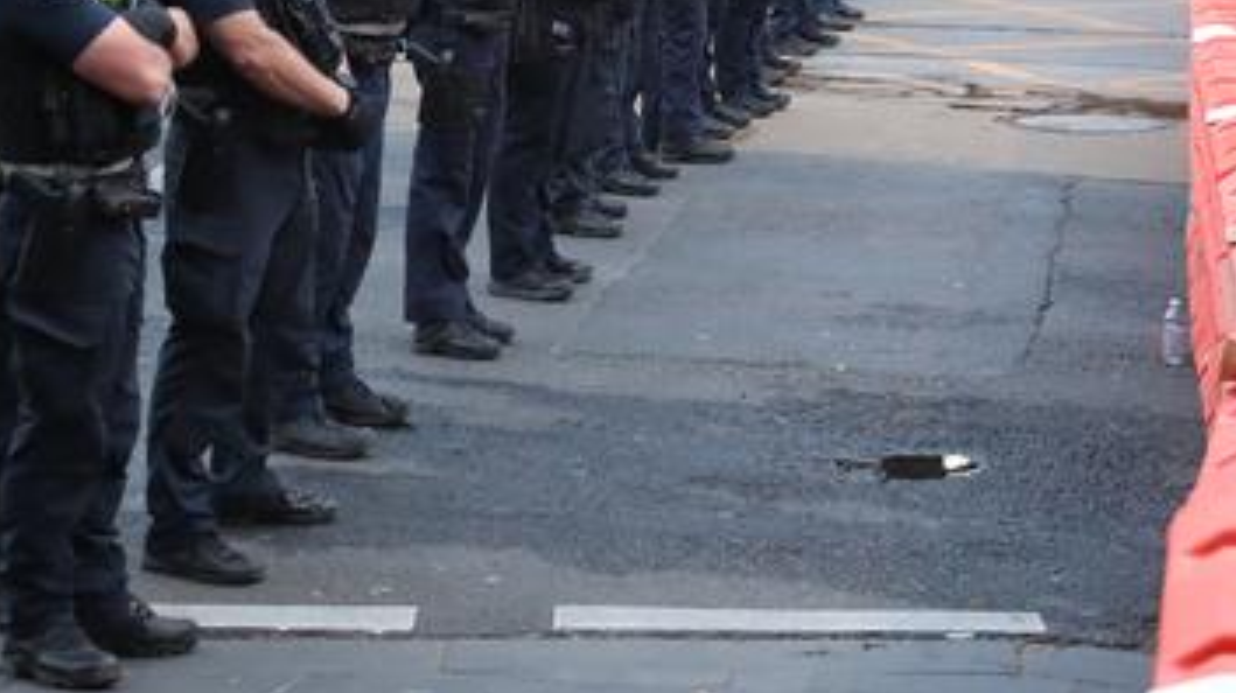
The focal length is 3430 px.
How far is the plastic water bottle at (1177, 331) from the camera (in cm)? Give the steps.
Edge pixels: (1175, 295), (1175, 368)
Actual size ≈ 23.3 cm
Size in the image = 368 - 295 = 73 px
Depth = focal length · actual size / size in the image = 3430 · 23.3 / 73 = 1094.8 cm
